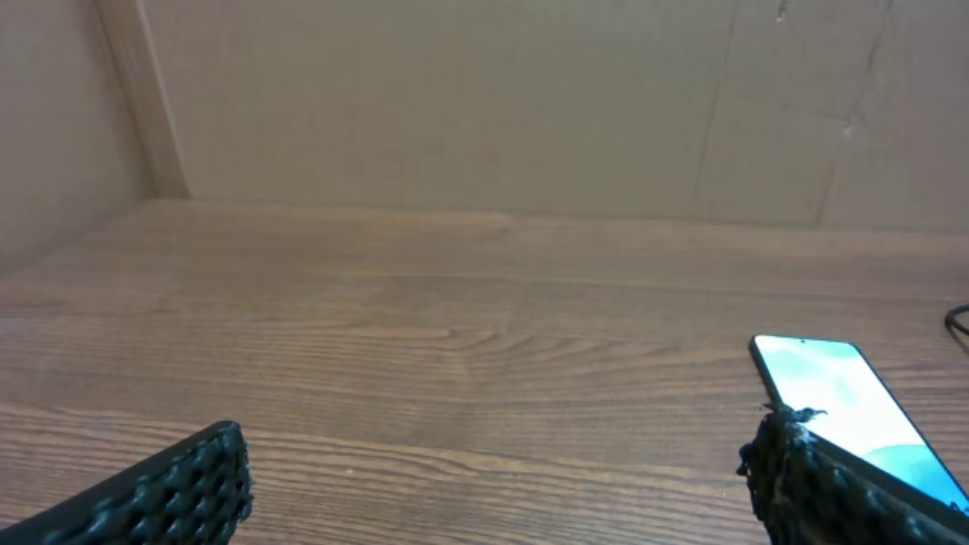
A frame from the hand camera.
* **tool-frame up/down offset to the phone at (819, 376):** 145 millimetres down.
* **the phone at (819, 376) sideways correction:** 237 millimetres to the right.
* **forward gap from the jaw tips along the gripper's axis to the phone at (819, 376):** 208 millimetres.
